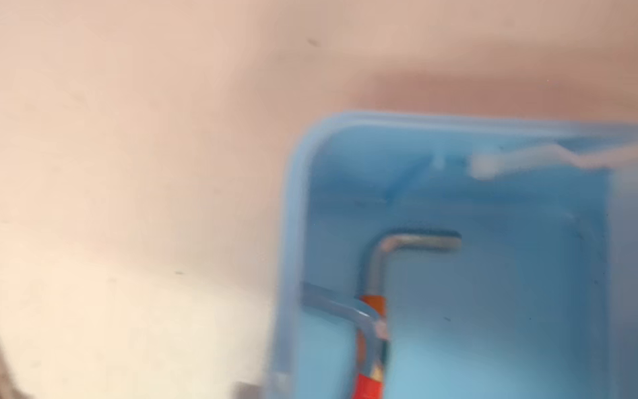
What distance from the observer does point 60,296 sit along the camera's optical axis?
0.689ft

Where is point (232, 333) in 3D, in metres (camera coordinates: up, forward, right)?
(-0.064, 0.222, -0.043)

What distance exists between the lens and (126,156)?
0.236 m

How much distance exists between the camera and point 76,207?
0.224 m

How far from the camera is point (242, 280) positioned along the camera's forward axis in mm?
230

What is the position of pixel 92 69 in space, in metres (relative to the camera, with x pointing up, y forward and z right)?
(0.072, 0.245, -0.130)

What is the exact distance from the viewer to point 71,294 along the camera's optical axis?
212mm

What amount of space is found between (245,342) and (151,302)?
0.170 ft

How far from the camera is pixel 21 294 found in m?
0.207

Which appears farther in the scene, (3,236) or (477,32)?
(477,32)

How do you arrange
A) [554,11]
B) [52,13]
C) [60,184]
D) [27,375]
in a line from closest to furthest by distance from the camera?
1. [27,375]
2. [60,184]
3. [52,13]
4. [554,11]

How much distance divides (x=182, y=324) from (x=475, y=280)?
0.466 feet

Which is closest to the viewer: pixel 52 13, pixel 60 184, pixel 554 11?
pixel 60 184

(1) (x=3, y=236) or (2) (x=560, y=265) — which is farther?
(2) (x=560, y=265)

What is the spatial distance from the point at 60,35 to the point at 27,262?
0.424 feet

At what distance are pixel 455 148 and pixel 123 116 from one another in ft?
0.538

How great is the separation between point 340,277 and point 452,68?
0.118 meters

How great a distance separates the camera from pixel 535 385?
239 mm

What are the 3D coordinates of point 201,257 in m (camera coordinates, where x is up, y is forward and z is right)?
(-0.028, 0.229, -0.061)

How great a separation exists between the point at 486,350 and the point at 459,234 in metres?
0.052

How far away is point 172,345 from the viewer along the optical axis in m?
0.215

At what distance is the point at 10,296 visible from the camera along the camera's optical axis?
0.205 meters

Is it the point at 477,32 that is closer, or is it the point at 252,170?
the point at 252,170
